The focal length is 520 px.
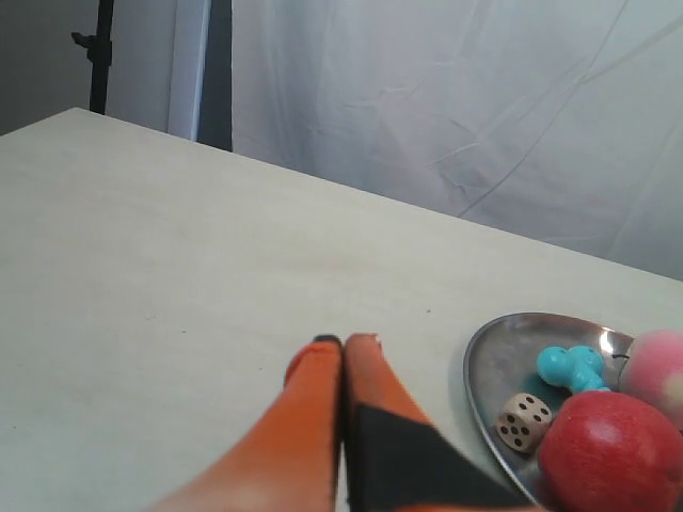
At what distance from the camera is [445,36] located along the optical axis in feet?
2.381

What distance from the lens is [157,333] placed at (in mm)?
383

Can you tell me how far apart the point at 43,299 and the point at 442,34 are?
587 mm

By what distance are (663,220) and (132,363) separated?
770 mm

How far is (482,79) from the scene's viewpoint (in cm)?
74.9

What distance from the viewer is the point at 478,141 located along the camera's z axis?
791 millimetres

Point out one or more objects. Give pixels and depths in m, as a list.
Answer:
- black pole (101,54): 0.741 m

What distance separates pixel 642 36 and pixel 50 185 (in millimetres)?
735

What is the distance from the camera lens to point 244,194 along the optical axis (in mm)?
606

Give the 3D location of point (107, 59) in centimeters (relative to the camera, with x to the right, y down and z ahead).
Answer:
(-33.0, -24.6, 75.3)

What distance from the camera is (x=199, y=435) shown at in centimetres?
31.8

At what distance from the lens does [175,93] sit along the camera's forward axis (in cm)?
106.9

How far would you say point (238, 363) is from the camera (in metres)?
0.376

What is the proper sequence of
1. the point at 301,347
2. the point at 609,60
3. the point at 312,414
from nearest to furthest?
the point at 312,414
the point at 301,347
the point at 609,60

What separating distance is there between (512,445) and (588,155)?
1.785ft

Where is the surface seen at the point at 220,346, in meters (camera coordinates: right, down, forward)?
(-0.087, 0.084, 0.387)

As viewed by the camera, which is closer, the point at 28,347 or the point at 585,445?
the point at 585,445
